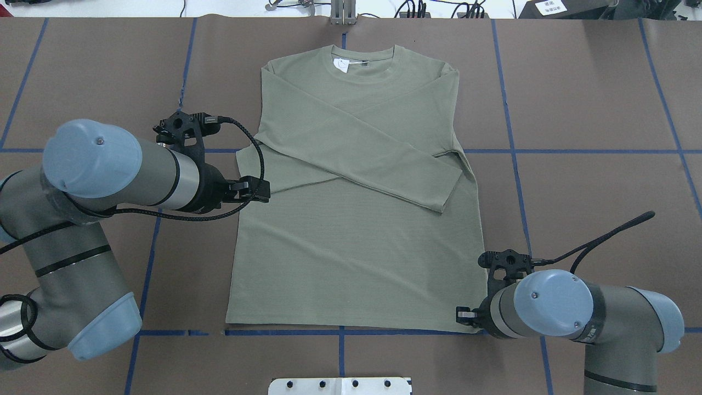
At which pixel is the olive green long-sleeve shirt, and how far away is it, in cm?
(360, 189), 86.5 cm
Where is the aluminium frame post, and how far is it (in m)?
(343, 12), 0.991 m
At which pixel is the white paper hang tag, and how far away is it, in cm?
(340, 63), 98.0 cm
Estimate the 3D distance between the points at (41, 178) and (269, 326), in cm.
48.6
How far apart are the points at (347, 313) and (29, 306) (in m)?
0.502
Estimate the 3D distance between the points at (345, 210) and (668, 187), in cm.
74.2
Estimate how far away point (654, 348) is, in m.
0.456
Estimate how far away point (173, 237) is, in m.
0.824
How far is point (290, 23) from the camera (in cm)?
103.1
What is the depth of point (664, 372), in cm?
74.0
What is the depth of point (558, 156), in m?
0.898
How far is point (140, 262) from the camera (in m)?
0.800
